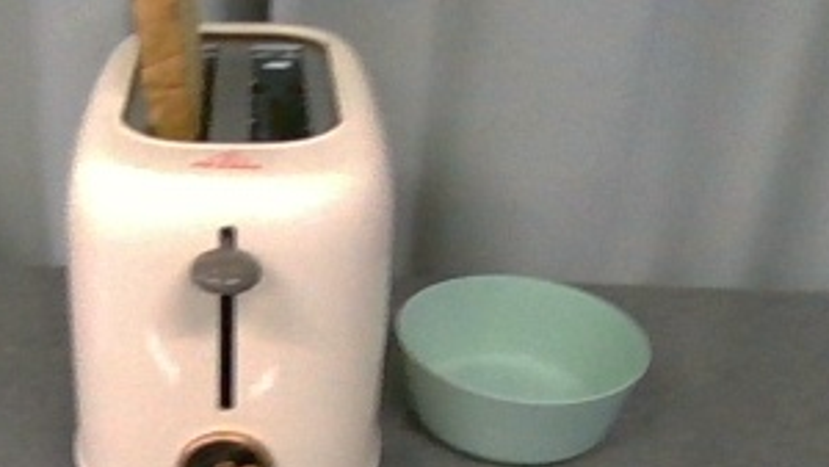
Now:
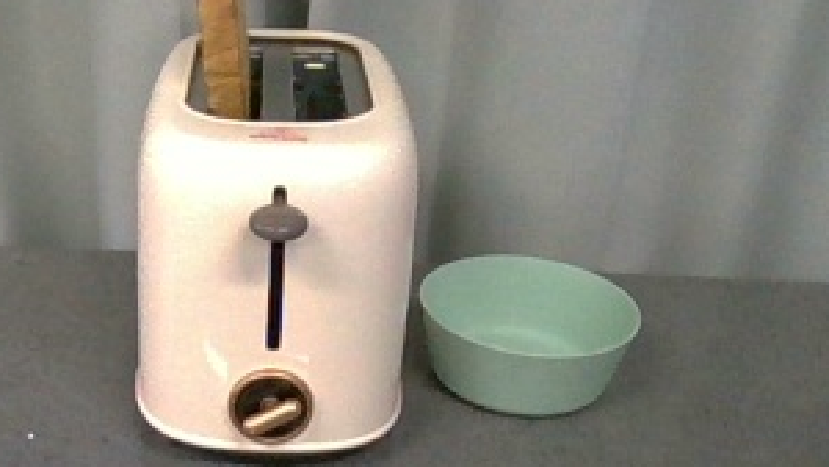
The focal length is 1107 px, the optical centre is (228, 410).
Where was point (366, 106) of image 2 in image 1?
[331, 119]
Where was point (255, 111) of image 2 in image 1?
[205, 124]
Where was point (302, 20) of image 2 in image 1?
[263, 9]
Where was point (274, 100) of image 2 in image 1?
[229, 108]
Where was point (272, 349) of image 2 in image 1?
[224, 409]
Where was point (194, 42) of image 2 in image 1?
[135, 45]
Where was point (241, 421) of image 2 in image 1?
out of view
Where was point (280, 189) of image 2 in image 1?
[228, 229]
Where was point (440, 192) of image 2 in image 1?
[423, 196]
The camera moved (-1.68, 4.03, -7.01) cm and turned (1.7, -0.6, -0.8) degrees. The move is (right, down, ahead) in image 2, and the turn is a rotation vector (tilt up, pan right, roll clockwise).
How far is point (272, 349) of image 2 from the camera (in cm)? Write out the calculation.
Same point in image 1: (224, 409)
Lens distortion: small
Corrected for the turn = (224, 409) rotated by (-1.7, 0.6, 0.8) degrees = (235, 442)
Parallax in y = 442 − 349 = 93 px
Pixels from centre = 442 − 410 = 32 px
Depth = (focal length × move down − pixels from centre × move ahead) ÷ parallax = (1107 × 4.03 − 32 × (-7.01)) ÷ 93 = (4461.21 − (-224.32)) ÷ 93 = 4685.53 ÷ 93 = 50.4 cm
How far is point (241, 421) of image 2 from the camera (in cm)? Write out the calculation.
Same point in image 1: out of view, so can't triangulate
Estimated depth ≈ 51.5 cm
